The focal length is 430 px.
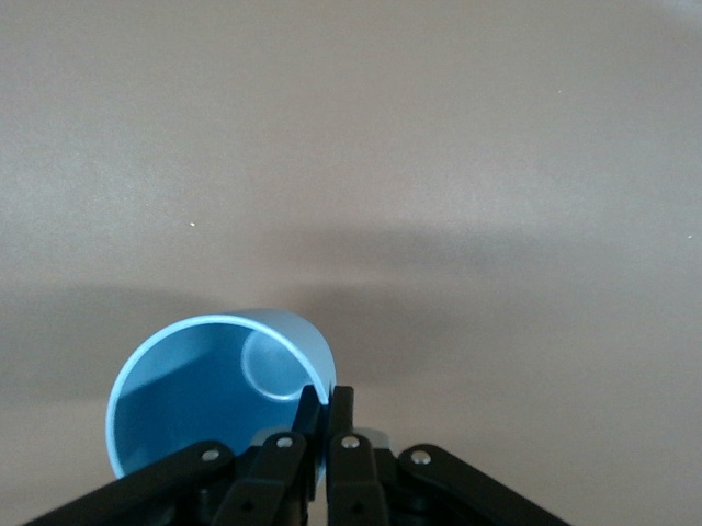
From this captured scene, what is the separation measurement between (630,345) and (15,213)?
0.498 metres

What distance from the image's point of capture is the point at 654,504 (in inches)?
16.70

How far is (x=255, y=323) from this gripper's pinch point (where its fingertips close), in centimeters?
5.3

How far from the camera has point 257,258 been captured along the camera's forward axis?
302 millimetres

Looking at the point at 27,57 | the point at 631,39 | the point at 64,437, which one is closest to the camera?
the point at 27,57

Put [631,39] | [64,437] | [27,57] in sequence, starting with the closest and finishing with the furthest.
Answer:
[27,57]
[64,437]
[631,39]

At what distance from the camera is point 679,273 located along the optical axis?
40.0cm

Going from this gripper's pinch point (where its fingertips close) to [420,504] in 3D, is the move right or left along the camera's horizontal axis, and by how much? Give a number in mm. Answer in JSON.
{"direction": "right", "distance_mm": 27}

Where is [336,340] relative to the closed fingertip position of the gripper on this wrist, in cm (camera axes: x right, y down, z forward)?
(-0.4, -0.7, 16.0)

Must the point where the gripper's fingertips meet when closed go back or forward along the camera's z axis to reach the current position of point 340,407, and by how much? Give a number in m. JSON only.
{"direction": "back", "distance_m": 0.019}

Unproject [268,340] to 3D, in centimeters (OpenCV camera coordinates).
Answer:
(-4.6, 3.9, 22.9)

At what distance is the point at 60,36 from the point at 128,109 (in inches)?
2.10

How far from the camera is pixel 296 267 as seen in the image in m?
0.310

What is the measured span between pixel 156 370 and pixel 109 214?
159mm

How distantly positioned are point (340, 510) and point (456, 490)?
29mm

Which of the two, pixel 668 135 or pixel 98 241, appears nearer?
pixel 98 241

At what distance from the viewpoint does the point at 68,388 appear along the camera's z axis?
0.926 feet

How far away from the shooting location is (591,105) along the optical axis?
352mm

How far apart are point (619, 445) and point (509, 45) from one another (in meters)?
0.376

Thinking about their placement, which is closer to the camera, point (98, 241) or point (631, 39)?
point (98, 241)

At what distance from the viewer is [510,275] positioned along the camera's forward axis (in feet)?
1.161

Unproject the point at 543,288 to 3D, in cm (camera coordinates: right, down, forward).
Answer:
(16.2, 1.8, 36.3)

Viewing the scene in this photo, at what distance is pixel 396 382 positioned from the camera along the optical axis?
0.341 metres

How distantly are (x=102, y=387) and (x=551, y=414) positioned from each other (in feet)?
1.199

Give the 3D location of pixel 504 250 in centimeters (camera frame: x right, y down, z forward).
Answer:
(12.3, -1.4, 34.9)

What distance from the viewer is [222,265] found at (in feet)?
0.974

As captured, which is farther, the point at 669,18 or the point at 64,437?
the point at 669,18
